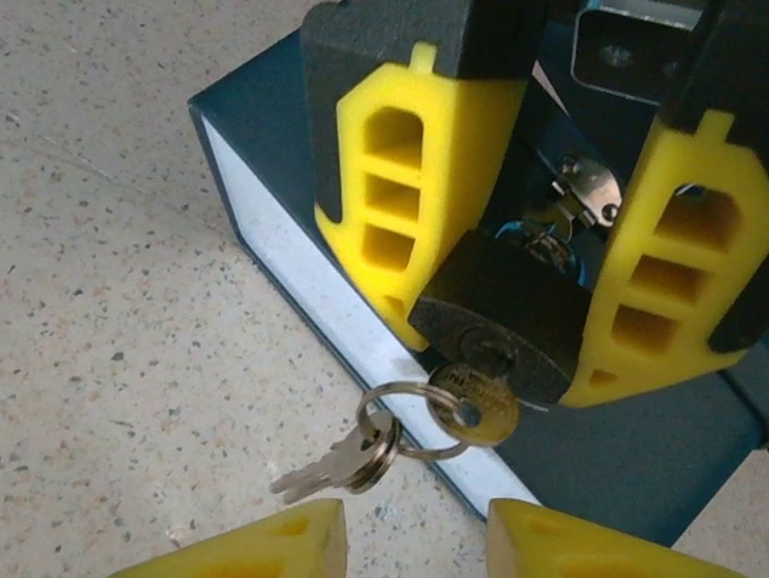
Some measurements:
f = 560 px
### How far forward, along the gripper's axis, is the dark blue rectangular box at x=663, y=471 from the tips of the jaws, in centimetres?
Something like 4.7 centimetres.

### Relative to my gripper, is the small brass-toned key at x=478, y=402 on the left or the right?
Going by the photo, right.

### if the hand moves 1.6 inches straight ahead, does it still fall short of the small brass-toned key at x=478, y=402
no

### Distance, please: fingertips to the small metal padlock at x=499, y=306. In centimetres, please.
roughly 3.9 centimetres

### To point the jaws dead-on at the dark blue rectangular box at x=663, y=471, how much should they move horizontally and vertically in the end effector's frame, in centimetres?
It's 6.7 centimetres to the right and 3.0 centimetres down.

